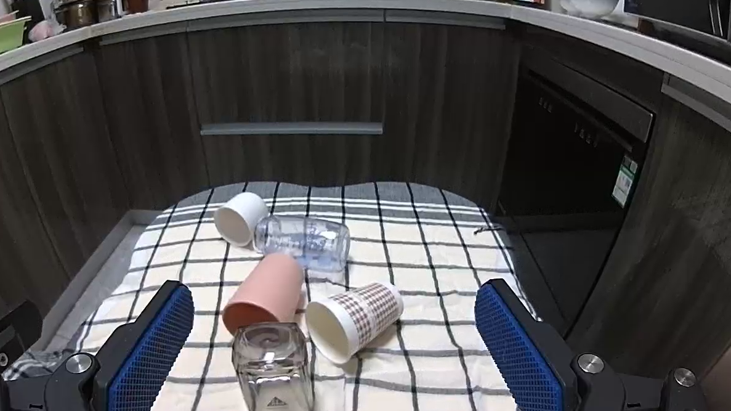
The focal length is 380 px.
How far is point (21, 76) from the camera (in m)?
0.756
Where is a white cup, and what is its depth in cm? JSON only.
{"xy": [241, 213], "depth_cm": 53.7}
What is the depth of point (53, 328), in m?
0.892
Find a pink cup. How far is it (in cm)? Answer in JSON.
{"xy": [268, 294], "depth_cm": 38.7}
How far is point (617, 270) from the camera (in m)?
0.538
